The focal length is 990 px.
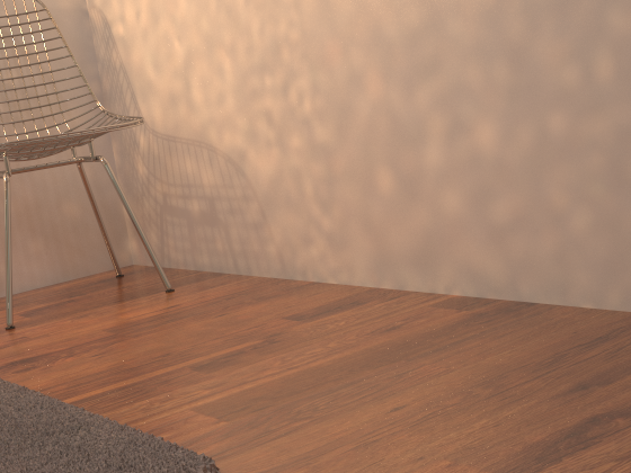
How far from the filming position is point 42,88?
10.2 ft

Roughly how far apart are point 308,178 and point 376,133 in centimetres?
28

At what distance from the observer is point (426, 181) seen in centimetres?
219

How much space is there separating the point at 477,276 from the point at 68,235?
1.53 meters

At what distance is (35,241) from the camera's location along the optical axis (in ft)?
10.1

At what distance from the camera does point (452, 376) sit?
160 cm

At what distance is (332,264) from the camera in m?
2.49

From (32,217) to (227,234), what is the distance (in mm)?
684

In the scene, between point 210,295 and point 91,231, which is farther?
point 91,231

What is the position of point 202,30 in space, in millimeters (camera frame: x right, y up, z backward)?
(-306, 547, -2728)

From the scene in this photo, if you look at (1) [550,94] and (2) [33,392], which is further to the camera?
(1) [550,94]

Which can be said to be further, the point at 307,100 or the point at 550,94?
the point at 307,100

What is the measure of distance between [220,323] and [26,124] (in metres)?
1.21

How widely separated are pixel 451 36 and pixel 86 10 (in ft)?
5.02

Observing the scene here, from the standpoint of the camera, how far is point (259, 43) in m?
2.55

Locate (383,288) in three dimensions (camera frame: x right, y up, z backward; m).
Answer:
(0.16, -0.12, -2.36)

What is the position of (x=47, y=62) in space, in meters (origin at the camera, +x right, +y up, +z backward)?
(-0.83, 0.54, -3.11)

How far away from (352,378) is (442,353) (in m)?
0.18

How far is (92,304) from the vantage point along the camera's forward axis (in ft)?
8.78

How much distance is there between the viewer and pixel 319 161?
8.05 ft

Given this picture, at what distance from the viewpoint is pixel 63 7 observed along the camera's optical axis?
10.3 ft

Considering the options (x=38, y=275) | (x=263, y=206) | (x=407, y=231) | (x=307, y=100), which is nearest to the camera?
(x=407, y=231)

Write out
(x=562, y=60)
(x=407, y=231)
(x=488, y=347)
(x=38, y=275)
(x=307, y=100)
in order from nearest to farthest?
(x=488, y=347)
(x=562, y=60)
(x=407, y=231)
(x=307, y=100)
(x=38, y=275)
